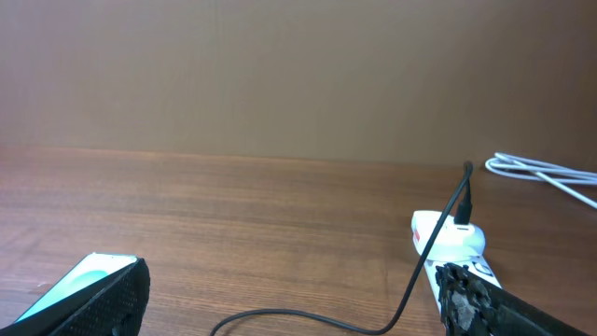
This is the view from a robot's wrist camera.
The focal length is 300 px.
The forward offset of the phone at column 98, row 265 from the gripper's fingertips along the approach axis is 198 mm.
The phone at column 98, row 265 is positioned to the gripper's left.
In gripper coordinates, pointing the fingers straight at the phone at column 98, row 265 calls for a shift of 231 mm to the left and 179 mm down.
